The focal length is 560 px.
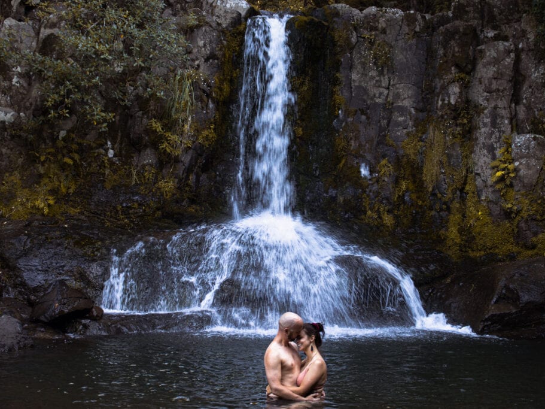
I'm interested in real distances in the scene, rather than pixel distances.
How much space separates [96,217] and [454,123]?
1003cm

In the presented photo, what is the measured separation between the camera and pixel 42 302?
1064cm

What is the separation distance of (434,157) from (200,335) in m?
8.69

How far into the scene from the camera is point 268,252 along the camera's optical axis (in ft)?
42.4

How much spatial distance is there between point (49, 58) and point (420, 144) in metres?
10.1

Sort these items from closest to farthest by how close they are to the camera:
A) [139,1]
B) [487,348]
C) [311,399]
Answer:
[311,399] → [487,348] → [139,1]

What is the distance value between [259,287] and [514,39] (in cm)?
1020

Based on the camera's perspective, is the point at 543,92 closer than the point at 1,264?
No

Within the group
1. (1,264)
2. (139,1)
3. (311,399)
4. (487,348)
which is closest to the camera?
(311,399)

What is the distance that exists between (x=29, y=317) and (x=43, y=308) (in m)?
0.58

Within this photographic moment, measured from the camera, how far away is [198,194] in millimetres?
15562

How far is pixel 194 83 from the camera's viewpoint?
15689 millimetres

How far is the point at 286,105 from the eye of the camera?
1643 cm

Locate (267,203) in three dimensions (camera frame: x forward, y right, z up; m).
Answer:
(15.93, -0.13, 0.02)

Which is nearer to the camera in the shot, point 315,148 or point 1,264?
point 1,264

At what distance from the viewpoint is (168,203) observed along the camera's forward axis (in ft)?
49.7

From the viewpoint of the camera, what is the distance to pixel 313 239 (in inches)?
541

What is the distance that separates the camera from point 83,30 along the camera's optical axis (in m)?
15.4

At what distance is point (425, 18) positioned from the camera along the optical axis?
16.5 metres

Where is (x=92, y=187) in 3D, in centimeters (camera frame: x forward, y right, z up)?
(1502, -478, 46)

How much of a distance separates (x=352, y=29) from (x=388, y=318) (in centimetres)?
897

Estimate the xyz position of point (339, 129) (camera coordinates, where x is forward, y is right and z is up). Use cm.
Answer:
(1636, 196, 218)
